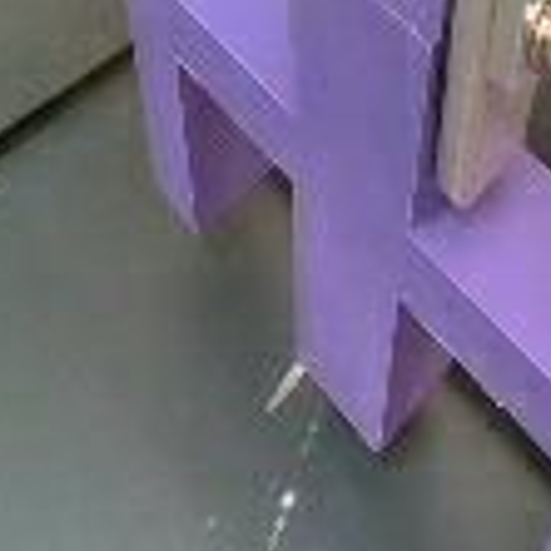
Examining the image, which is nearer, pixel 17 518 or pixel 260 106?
pixel 260 106

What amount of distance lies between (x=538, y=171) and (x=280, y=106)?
0.058 m

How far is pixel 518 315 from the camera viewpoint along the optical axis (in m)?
0.146

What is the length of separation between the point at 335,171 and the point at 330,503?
0.074 m

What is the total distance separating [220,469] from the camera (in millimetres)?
215

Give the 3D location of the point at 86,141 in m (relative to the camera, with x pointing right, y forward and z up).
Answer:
(-0.065, 0.280, 0.036)

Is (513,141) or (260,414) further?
(260,414)

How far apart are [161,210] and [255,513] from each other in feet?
0.291

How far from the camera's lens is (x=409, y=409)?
0.693ft

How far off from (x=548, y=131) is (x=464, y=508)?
80 millimetres

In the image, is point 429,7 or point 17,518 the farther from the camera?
point 17,518

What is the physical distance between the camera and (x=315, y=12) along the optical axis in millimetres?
148

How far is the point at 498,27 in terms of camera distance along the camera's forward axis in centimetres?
11.9

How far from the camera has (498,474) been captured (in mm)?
207

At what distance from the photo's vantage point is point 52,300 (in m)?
0.246

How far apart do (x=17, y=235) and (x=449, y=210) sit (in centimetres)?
15.6

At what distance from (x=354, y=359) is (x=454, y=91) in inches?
3.13

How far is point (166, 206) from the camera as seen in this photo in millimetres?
262

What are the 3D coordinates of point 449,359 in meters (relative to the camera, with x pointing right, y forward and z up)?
(0.048, 0.212, -0.017)

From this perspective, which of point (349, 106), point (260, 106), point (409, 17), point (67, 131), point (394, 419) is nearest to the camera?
point (409, 17)

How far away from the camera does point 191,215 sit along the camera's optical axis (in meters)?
0.247

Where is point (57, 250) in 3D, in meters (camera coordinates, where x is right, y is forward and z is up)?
(-0.069, 0.256, 0.006)

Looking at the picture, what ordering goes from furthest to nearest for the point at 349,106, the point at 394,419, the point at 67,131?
the point at 67,131 > the point at 394,419 > the point at 349,106
